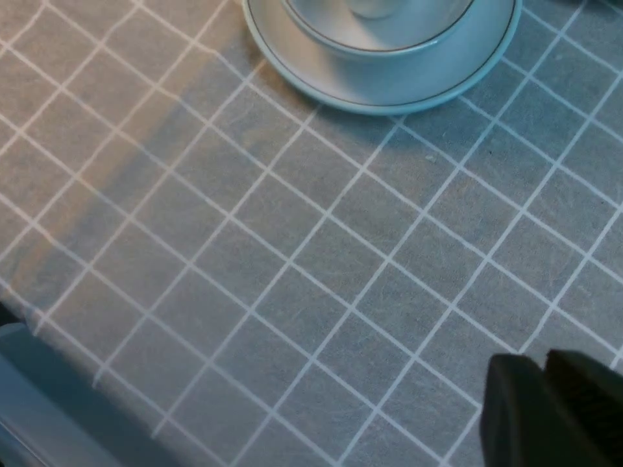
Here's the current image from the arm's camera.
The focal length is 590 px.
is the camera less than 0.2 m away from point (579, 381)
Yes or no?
Yes
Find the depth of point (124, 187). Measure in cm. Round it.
The camera is 38 cm from point (124, 187).
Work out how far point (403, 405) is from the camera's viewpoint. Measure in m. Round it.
About 0.35 m.
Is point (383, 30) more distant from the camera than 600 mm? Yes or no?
No
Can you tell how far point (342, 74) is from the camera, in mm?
About 380 mm from the camera.
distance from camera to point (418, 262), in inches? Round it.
That's 14 in.
